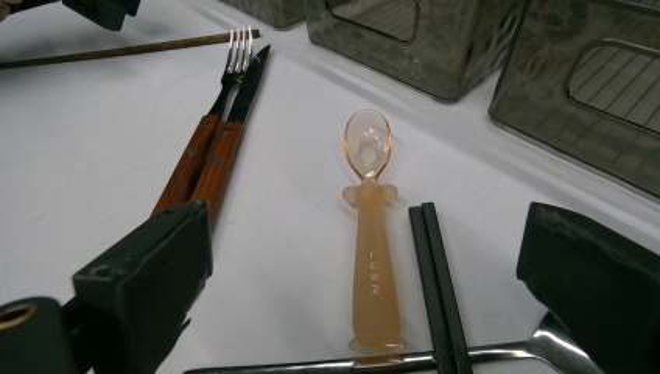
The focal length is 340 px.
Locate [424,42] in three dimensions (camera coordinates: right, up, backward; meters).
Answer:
(0.058, 0.088, -0.207)

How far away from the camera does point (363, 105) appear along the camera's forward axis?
0.757ft

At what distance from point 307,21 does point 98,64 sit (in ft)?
0.655

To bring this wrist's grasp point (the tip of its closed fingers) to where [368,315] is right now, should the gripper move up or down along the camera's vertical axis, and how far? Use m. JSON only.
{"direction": "down", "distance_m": 0.040}

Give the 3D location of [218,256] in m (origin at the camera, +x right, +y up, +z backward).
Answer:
(-0.054, -0.034, -0.164)

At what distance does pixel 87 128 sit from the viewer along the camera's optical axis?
24.5 cm

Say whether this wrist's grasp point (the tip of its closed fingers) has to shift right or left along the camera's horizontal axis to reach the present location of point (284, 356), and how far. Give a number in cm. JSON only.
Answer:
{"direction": "left", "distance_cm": 2.6}

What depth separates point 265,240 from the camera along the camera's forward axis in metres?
0.166

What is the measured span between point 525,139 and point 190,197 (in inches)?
7.50

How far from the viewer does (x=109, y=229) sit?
7.10 inches

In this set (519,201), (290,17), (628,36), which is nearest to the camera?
(628,36)

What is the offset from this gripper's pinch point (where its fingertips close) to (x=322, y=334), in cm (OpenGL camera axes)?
(-1.1, -5.2, -2.2)

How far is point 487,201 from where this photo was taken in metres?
0.169

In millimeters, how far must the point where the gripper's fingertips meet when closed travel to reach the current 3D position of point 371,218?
45

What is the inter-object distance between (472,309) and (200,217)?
114 millimetres

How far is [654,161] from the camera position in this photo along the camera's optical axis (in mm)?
153

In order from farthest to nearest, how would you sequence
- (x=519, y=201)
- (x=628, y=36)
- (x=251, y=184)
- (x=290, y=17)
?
(x=290, y=17), (x=251, y=184), (x=519, y=201), (x=628, y=36)

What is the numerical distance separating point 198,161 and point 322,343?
0.123 m

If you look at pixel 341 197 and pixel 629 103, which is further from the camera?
pixel 629 103

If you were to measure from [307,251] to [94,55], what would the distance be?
31.5 centimetres

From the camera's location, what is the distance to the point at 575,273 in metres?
0.071

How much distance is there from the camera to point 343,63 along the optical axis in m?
0.268

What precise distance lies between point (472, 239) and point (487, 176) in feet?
0.137

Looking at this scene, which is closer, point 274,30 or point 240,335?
point 240,335

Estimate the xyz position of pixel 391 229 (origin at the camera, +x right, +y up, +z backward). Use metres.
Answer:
(0.030, -0.021, -0.164)

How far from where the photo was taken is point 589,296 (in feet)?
0.224

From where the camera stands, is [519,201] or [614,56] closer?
[519,201]
